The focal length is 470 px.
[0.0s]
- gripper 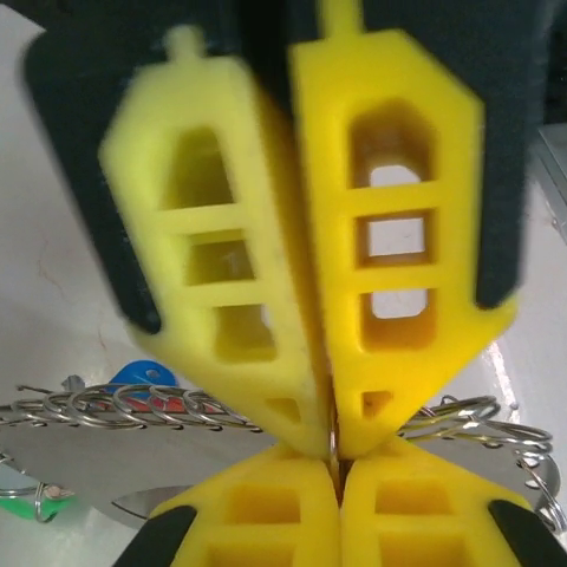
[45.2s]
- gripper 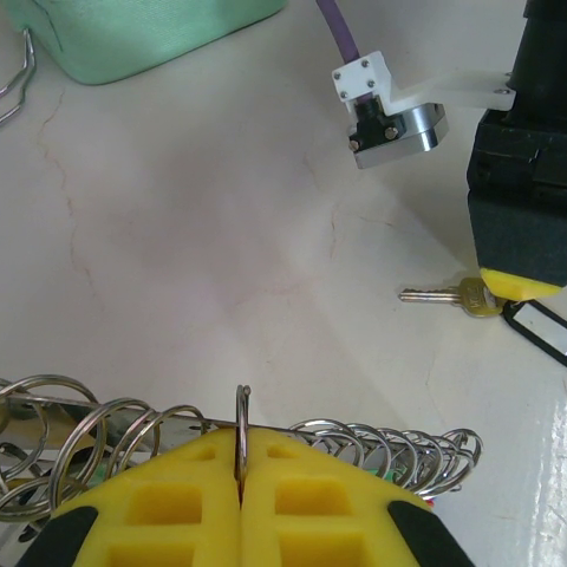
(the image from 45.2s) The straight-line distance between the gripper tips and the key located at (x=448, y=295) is 8 inches.
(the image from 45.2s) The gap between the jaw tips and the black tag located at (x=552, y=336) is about 9 inches.
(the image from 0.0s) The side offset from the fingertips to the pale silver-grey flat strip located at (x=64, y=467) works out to 3 inches left.
